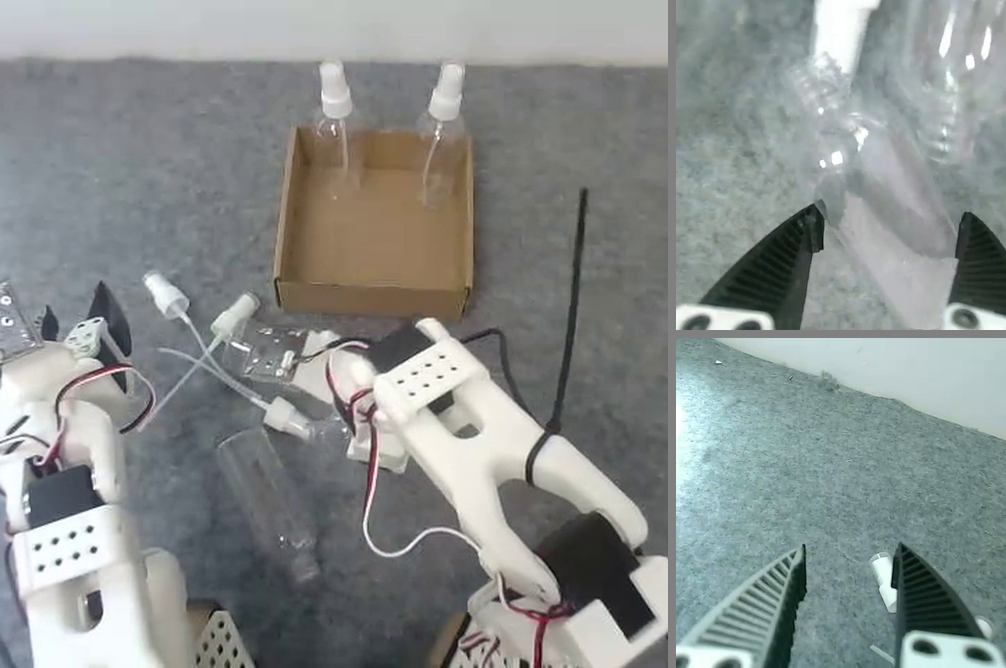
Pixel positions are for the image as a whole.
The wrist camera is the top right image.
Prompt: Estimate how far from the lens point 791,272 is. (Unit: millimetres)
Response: 98

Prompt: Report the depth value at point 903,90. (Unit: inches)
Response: 5.0

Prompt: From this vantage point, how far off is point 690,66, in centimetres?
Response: 12.3

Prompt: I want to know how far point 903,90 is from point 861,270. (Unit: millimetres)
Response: 98

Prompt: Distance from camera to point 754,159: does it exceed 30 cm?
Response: no

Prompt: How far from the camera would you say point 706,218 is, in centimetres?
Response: 15.6

